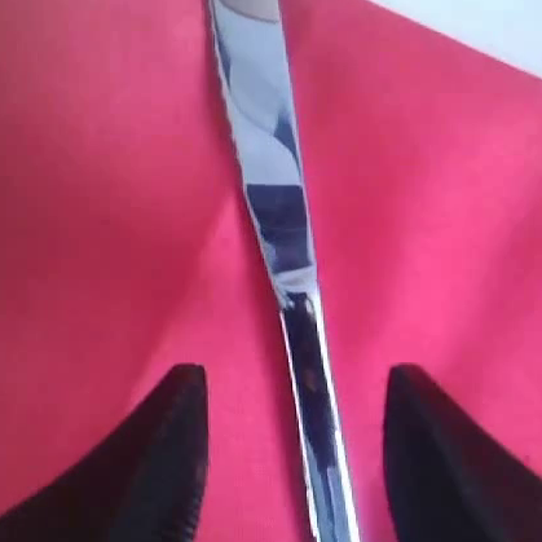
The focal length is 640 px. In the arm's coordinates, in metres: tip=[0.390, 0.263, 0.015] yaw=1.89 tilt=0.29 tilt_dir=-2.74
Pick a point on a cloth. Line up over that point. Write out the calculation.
Cloth: at (512, 245)
Spot straight below the gripper: (301, 367)
Gap right in the picture ≈ 0.049 m
Gap up in the picture ≈ 0.030 m
Picture right, in the arm's axes = (cos(yaw), sin(yaw)) = (cos(1.89), sin(1.89)) = (-0.314, 0.949)
Picture up, in the arm's axes = (-sin(yaw), cos(yaw)) = (-0.949, -0.314)
Move = gap right × picture right + gap up × picture up = 0.049 × (-0.314, 0.949) + 0.030 × (-0.949, -0.314) = (-0.044, 0.037) m
Goal = tip + move = (0.390, 0.263) + (-0.044, 0.037) = (0.346, 0.300) m
Length of the move = √((-0.044)² + 0.037²) = 0.057 m
Lined up already (within 0.02 m)? 0.057 ≥ 0.02, so no
